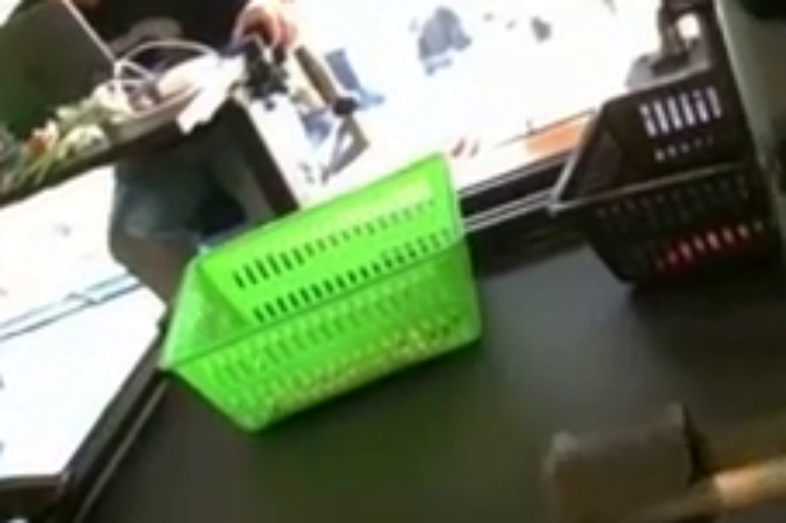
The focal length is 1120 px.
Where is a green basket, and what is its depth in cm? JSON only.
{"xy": [285, 316], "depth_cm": 51.1}
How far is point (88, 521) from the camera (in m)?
0.534
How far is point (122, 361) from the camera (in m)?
3.066
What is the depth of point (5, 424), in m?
3.040
